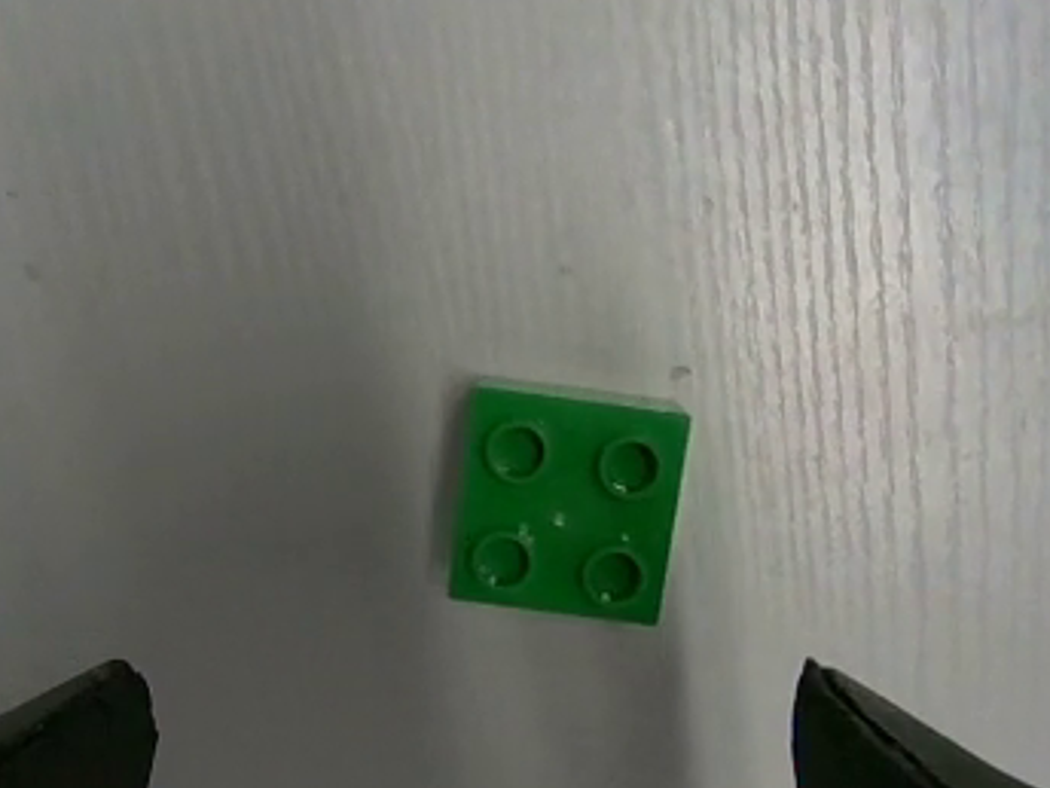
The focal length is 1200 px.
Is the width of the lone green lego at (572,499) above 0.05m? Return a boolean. False
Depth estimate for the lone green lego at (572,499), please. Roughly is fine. About 17cm
